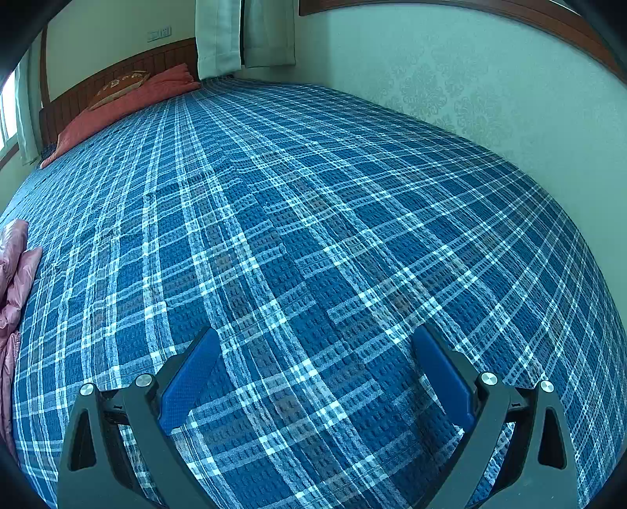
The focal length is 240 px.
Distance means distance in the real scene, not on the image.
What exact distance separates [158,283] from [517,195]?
1.201 ft

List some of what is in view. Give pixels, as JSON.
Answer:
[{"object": "pale wall", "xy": [489, 78]}, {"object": "pink garment", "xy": [14, 282]}]

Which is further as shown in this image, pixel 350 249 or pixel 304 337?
pixel 350 249

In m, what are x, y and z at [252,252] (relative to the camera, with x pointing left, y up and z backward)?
(0.038, 0.007, -0.139)

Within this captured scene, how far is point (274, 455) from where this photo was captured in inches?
2.78

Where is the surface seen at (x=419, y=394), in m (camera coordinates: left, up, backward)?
(-0.045, -0.058, -0.088)

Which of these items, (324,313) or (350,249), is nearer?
(324,313)

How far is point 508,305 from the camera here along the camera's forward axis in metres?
0.117

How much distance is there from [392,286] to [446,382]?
6.5 cm

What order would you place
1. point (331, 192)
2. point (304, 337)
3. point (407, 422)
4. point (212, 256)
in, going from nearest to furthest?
point (407, 422)
point (304, 337)
point (212, 256)
point (331, 192)

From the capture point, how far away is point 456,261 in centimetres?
13.9

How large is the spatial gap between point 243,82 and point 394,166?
927mm

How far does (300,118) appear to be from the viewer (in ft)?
1.051

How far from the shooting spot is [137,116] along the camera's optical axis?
56.1 centimetres

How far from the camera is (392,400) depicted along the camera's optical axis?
0.087 m

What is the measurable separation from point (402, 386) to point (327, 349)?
3.8cm

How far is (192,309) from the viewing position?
11.2 centimetres

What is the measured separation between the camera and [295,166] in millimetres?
209
